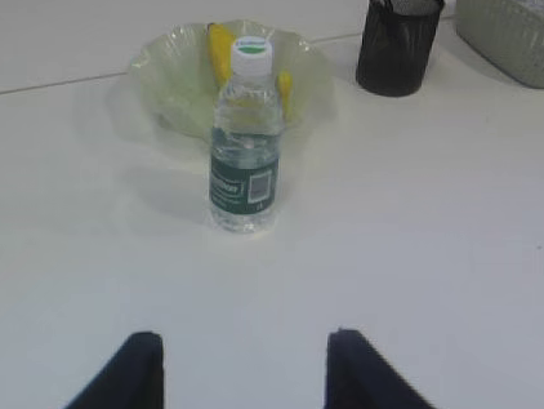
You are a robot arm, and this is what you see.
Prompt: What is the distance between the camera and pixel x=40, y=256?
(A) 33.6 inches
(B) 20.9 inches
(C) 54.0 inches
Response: (B) 20.9 inches

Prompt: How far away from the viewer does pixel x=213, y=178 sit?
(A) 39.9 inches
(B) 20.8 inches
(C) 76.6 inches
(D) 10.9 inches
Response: (B) 20.8 inches

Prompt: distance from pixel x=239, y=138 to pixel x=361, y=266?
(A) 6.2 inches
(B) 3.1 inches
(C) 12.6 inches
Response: (A) 6.2 inches

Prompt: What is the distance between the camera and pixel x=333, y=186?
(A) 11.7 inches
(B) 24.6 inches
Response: (B) 24.6 inches

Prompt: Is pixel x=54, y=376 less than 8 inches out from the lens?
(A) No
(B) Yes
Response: (A) No

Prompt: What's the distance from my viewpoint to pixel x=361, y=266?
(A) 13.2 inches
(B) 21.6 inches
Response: (B) 21.6 inches

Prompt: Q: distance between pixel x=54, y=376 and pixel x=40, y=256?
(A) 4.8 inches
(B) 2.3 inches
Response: (A) 4.8 inches

